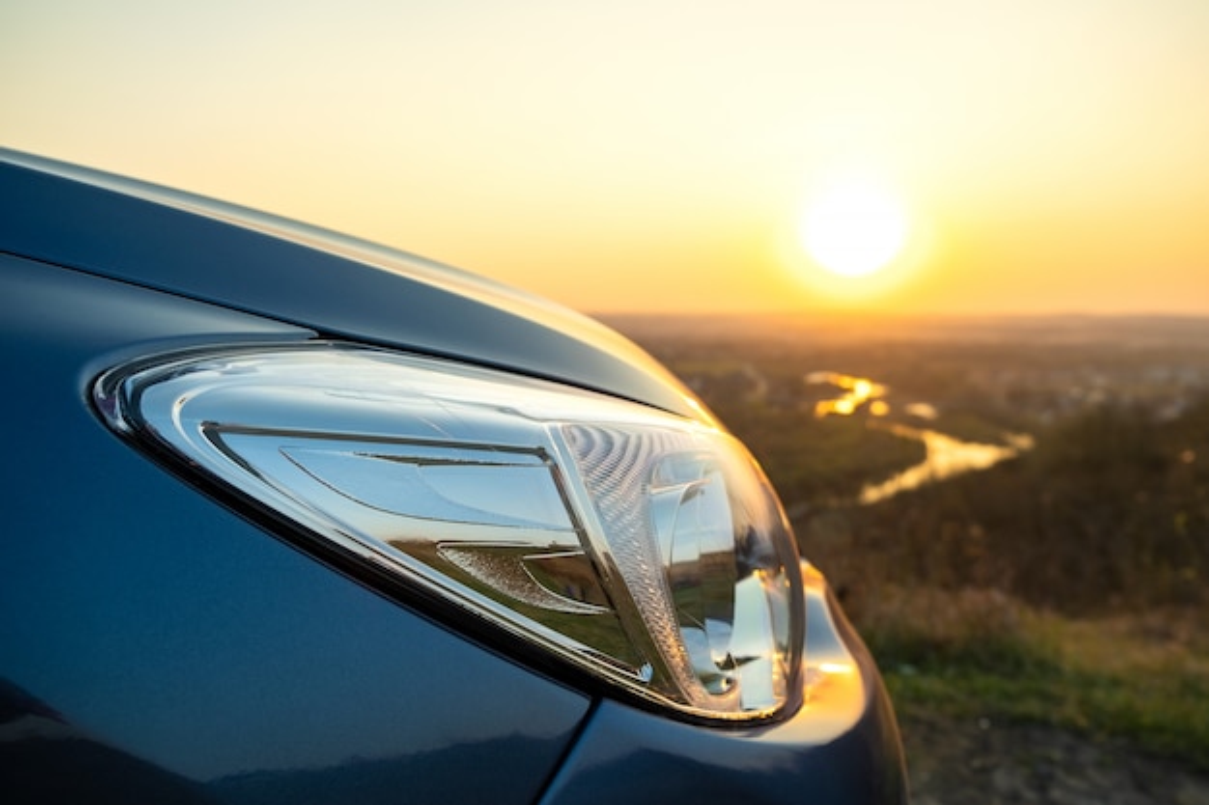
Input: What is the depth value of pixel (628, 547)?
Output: Approx. 119.4 centimetres
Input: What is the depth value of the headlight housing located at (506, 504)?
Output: Approx. 118.5 centimetres
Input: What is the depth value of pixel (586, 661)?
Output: Approx. 118.2 centimetres
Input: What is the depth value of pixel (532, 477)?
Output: Approx. 118.9 centimetres
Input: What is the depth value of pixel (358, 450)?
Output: Approx. 118.1 centimetres
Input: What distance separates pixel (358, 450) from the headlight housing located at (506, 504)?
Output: Approx. 12.0 centimetres
